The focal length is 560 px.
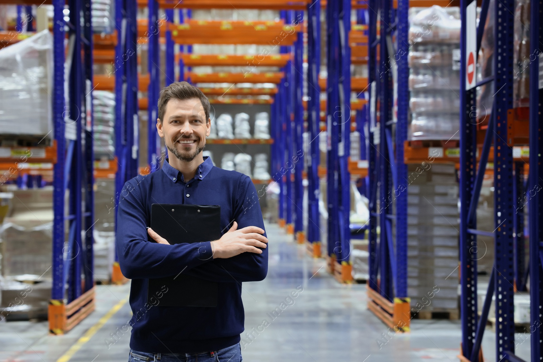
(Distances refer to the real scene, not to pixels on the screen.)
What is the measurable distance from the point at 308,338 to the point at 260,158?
17373mm

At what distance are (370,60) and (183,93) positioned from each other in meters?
6.44

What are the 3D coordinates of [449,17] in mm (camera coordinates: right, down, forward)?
(2145, -1971, 6777)

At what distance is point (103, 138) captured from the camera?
30.5ft

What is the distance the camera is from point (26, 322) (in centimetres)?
704

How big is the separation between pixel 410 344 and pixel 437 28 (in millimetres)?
3676

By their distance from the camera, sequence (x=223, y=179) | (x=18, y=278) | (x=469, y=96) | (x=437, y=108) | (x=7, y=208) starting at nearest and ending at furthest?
(x=223, y=179) < (x=469, y=96) < (x=437, y=108) < (x=18, y=278) < (x=7, y=208)

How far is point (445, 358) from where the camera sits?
555cm

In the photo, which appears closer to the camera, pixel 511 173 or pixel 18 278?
pixel 511 173

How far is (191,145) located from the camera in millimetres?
2197

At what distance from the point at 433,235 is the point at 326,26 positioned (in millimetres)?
6055

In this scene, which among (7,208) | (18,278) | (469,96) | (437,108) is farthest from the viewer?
(7,208)

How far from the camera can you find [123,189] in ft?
7.53

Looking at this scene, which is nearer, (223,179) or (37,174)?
(223,179)

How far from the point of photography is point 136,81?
10836 millimetres

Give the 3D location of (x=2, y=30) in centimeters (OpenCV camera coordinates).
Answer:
(-430, -241, 901)

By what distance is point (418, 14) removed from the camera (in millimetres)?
6844

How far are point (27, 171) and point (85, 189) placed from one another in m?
4.66

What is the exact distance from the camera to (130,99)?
10523mm

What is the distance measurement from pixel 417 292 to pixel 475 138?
2.90m

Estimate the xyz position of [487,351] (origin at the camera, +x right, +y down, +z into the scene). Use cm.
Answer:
(222, 175, 578)

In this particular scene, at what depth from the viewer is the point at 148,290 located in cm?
212
